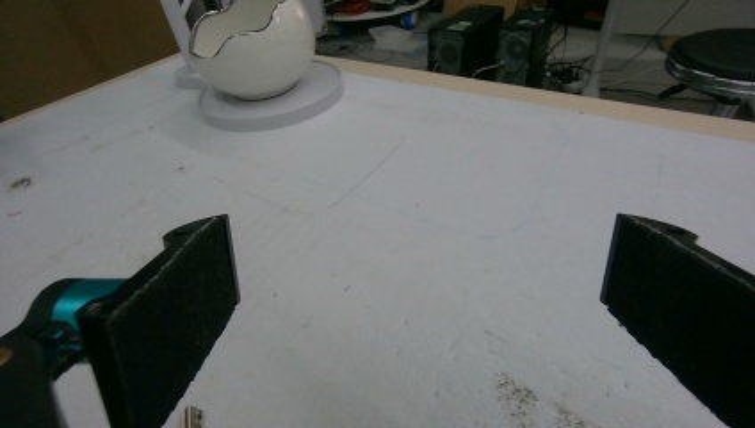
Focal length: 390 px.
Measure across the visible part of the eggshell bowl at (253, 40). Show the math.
Real size ≈ 13.7 cm
Edge pixels: (191, 49), (314, 49)
Size in pixels = 314 - 191 = 123 px
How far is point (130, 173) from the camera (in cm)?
36.0
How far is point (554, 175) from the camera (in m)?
0.296
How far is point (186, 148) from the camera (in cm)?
38.5
